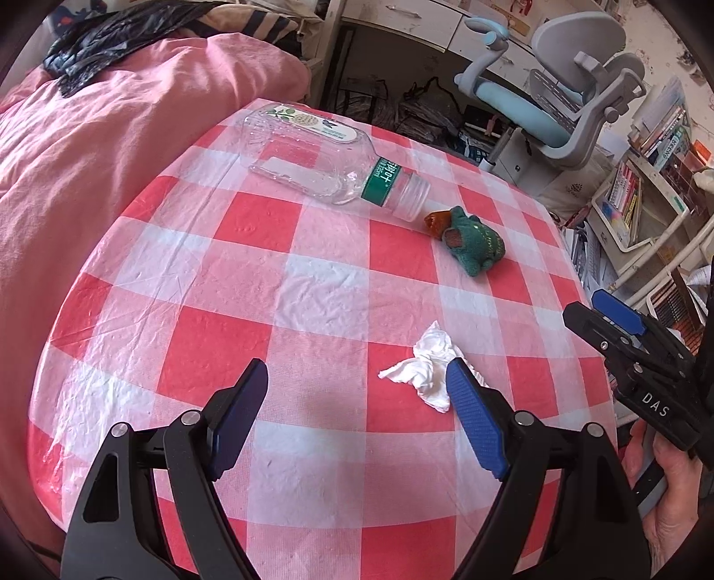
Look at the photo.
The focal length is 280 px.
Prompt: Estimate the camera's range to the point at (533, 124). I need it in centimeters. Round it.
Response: It's roughly 48 centimetres from the lens.

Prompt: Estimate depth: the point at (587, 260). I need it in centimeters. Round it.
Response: 67 centimetres or so.

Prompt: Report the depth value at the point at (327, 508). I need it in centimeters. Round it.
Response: Maybe 10 centimetres.

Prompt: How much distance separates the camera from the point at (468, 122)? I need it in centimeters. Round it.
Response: Around 123 centimetres.

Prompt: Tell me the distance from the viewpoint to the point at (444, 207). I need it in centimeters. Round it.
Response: It's 27 centimetres away.

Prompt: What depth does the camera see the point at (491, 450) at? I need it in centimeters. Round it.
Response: That's 6 centimetres.

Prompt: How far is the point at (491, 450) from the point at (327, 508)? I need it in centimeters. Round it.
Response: 9 centimetres

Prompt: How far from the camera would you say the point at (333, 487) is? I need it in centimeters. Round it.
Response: About 11 centimetres from the camera.

